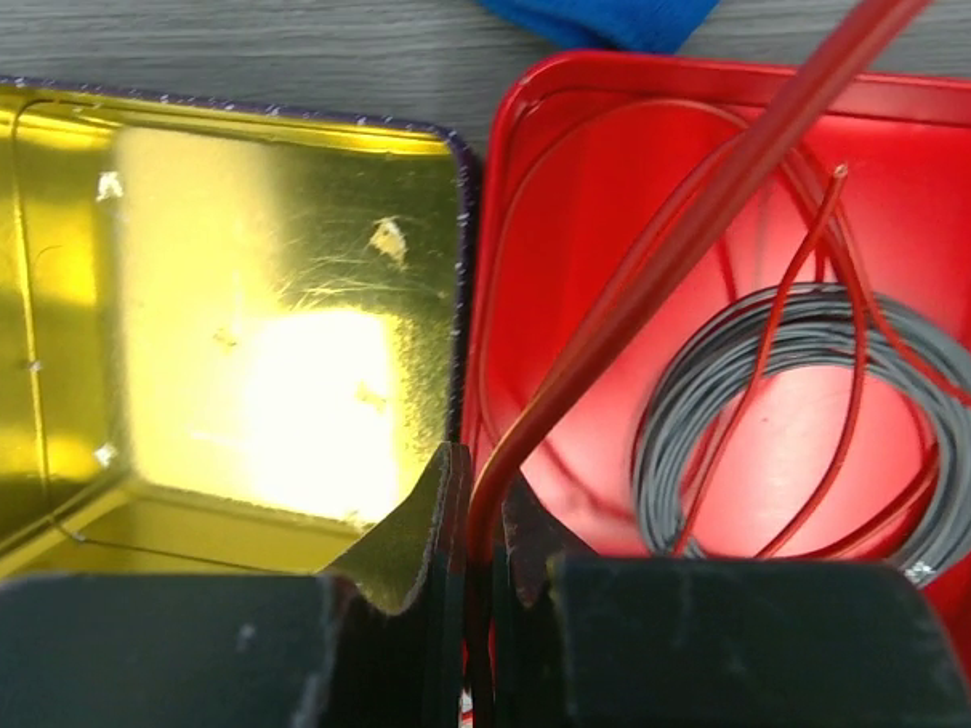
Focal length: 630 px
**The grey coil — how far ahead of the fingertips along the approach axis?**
I'd say 5.4 cm.

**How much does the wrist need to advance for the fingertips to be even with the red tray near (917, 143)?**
Something like 9.3 cm.

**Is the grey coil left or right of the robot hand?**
The answer is right.

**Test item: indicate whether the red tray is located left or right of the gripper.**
The answer is right.

